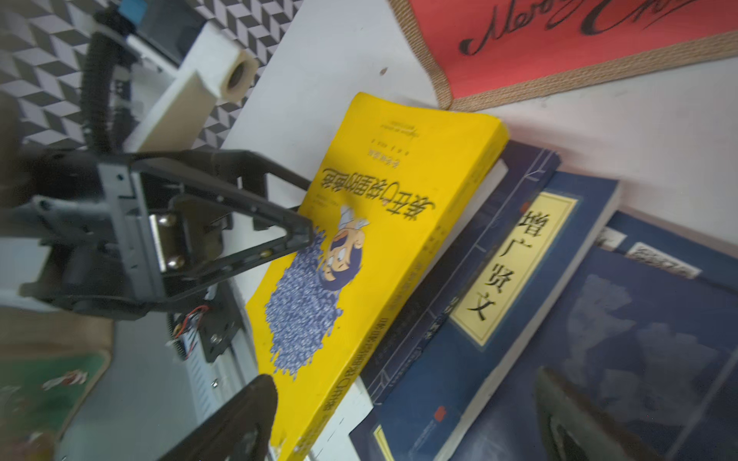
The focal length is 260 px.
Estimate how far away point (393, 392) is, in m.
0.167
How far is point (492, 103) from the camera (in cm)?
21.3
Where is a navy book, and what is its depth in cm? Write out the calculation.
Pixel: (531, 162)
Endpoints: (372, 398), (537, 147)
Apparent size = sqrt((537 - 372)^2 + (398 - 147)^2) = 300 px
Real size: about 18.2 cm
Distance from the camera = focal length * real size / apparent size = 260 * 18.2 / 300 = 15.8 cm
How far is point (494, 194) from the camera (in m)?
0.164
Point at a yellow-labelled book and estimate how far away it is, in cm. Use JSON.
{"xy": [408, 160], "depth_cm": 16.6}
